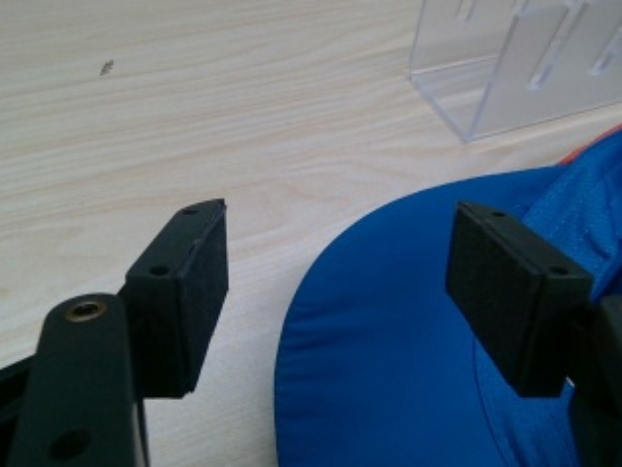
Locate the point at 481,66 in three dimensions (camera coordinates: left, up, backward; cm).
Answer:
(-10.4, 10.2, -26.1)

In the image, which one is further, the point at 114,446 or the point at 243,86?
the point at 243,86

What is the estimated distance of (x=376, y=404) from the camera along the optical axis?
136 mm

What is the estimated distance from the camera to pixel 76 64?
10.28 inches

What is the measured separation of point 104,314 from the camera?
0.070 meters

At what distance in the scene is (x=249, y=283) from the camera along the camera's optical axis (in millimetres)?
174

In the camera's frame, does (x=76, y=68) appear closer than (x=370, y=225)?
No

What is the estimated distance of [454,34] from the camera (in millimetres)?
244

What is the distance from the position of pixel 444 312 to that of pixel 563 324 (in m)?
0.071

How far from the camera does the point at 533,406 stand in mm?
143

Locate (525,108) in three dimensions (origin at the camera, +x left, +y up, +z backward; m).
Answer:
(-0.110, 0.064, -0.220)

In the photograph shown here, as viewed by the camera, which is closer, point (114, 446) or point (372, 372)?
point (114, 446)

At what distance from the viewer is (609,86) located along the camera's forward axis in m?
0.231

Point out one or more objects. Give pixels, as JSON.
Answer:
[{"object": "clear acrylic rack", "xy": [577, 56]}]

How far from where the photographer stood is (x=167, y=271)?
0.247 ft

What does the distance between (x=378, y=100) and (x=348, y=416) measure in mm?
177

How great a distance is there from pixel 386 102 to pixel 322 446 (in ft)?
0.609

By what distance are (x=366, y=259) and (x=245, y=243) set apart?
0.216 feet
